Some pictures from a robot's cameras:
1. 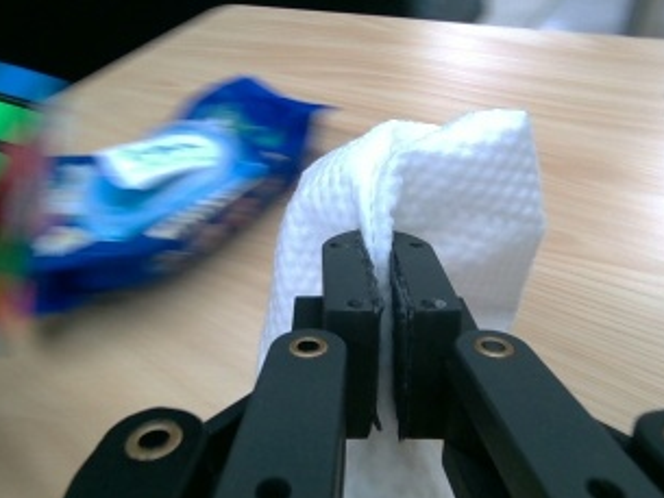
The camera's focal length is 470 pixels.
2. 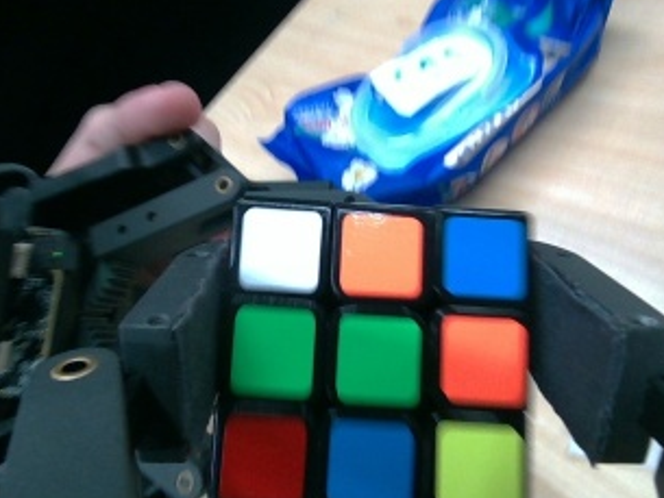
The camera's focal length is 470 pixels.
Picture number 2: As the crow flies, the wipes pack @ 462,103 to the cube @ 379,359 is 0.21 m.
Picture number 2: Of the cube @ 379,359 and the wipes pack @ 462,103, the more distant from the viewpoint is the wipes pack.
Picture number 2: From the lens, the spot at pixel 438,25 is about 0.30 m away.
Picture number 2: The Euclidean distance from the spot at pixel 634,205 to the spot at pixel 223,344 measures 0.21 m.
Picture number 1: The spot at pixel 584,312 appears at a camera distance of 0.21 m.
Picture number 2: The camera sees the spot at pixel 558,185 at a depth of 0.24 m.
